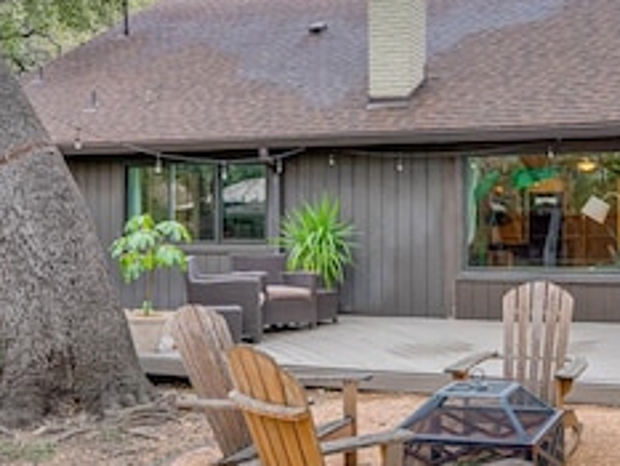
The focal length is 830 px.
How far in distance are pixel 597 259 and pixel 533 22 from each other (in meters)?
3.70

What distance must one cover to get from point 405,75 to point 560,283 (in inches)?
122

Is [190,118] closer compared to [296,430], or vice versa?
[296,430]

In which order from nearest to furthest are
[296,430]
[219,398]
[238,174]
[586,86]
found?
[296,430], [219,398], [586,86], [238,174]

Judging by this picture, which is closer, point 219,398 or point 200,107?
point 219,398

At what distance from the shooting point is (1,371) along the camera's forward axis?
19.6 ft

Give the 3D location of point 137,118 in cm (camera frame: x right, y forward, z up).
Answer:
(-210, 1128, 146)

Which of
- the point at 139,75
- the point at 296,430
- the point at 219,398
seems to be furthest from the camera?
the point at 139,75

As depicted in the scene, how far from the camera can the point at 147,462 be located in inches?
199

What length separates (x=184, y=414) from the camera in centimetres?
598

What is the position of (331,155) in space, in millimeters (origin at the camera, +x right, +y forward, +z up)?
(302, 9974, 914)

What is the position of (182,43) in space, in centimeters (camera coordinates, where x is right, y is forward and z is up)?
(-181, 1314, 284)

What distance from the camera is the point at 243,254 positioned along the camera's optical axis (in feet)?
33.2

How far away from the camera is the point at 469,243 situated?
9.17 meters

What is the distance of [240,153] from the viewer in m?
10.5

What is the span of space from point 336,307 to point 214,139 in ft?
7.97

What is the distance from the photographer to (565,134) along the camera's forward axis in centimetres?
834

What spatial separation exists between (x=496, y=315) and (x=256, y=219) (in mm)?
3247

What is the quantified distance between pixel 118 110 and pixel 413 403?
23.0 feet

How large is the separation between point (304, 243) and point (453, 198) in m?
1.75

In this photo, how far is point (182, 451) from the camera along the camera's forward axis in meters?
5.23

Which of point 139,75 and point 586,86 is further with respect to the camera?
point 139,75

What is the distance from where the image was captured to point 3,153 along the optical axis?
593 cm
